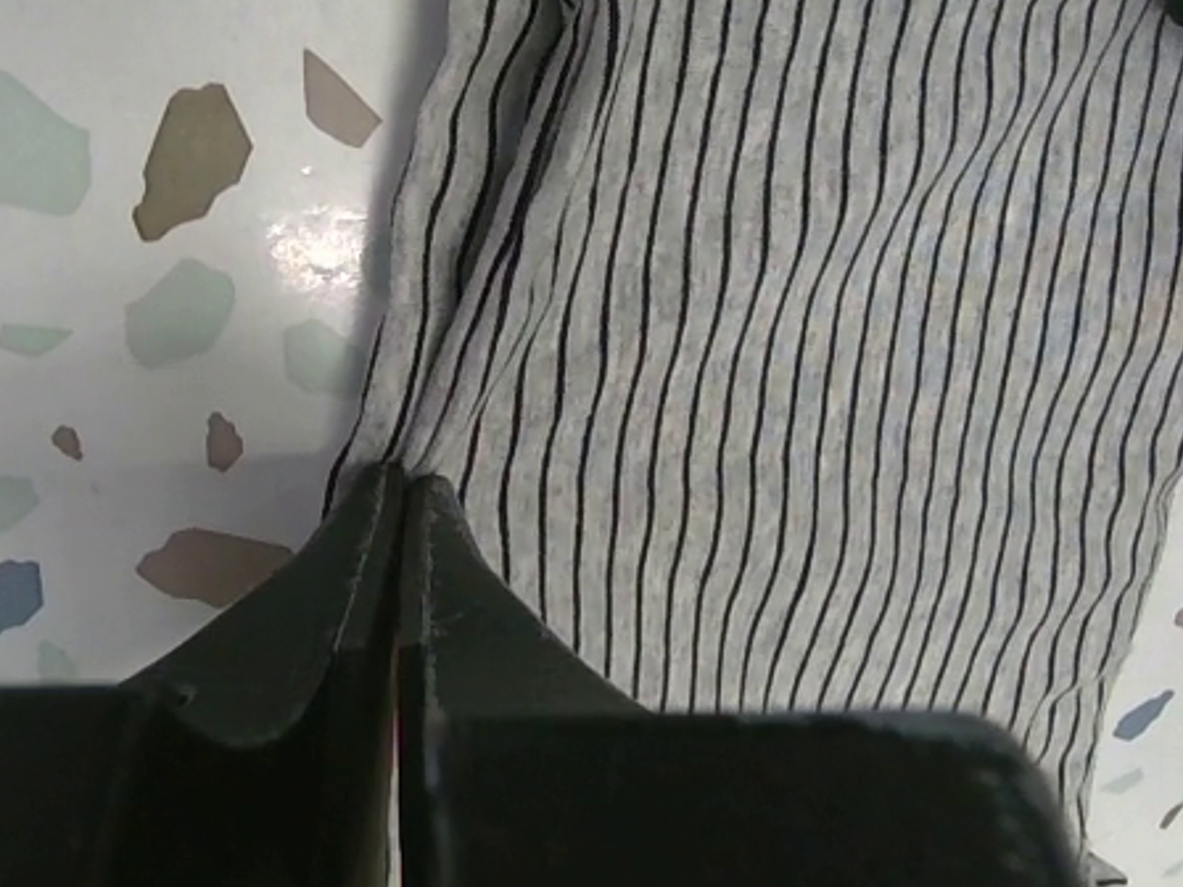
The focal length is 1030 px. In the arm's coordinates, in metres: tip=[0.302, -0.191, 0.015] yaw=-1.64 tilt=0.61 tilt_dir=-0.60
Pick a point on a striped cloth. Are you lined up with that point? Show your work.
Striped cloth: pixel (825, 207)
Where the gripper would land if lowered vertically: (399, 487)
Error right in the picture ≈ 0.068 m
Error up in the picture ≈ 0.039 m
Picture right, in the arm's axes = (cos(yaw), sin(yaw)) = (cos(-1.64), sin(-1.64)) = (-0.069, -0.998)
Picture up, in the arm's axes = (-sin(yaw), cos(yaw)) = (0.998, -0.069)
Move = error right * picture right + error up * picture up = 0.068 * (-0.069, -0.998) + 0.039 * (0.998, -0.069) = (0.034, -0.071) m
Goal = tip + move = (0.302, -0.191) + (0.034, -0.071) = (0.336, -0.262) m
Distance to move = sqrt(0.034^2 + (-0.071)^2) = 0.079 m
Lined up (within 0.02 m)? 0.079 >= 0.02, so no
